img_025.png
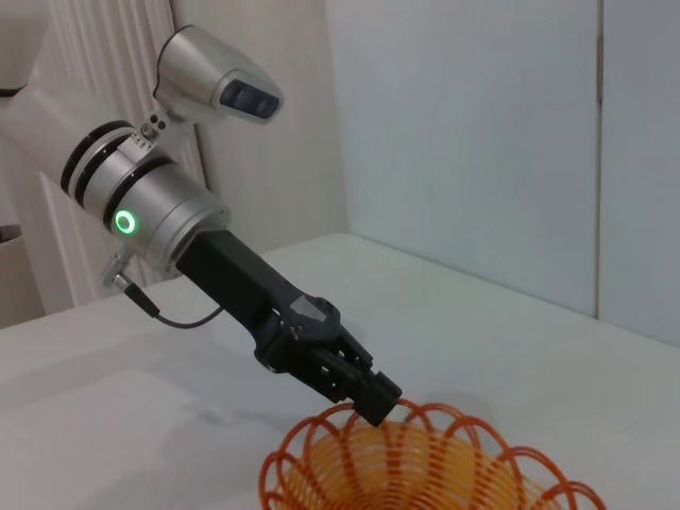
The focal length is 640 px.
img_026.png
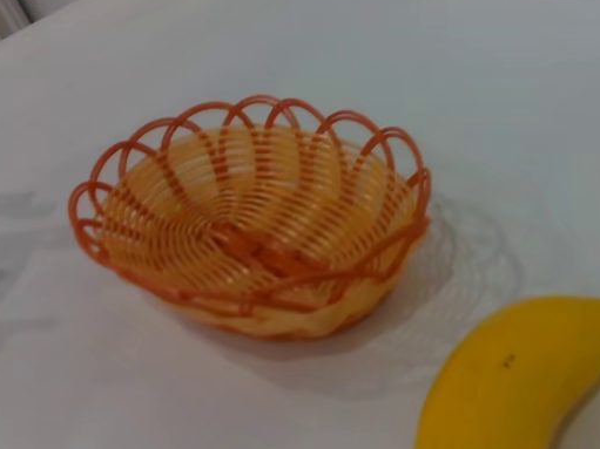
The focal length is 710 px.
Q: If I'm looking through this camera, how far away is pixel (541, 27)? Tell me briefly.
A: 443 millimeters.
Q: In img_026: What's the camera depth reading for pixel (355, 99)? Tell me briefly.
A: 443 millimeters or so.
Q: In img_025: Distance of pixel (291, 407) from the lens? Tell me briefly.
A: Maybe 474 millimeters.
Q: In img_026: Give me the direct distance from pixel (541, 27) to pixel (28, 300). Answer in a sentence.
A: I'd say 342 millimeters.
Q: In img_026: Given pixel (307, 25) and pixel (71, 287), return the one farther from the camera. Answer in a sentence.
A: That's pixel (307, 25).
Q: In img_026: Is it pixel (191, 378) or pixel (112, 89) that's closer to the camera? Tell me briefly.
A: Pixel (191, 378), by the look of it.
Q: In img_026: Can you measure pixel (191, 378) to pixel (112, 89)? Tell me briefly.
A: Roughly 332 millimeters in a straight line.
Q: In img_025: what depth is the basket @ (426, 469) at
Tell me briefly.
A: 358 millimeters.
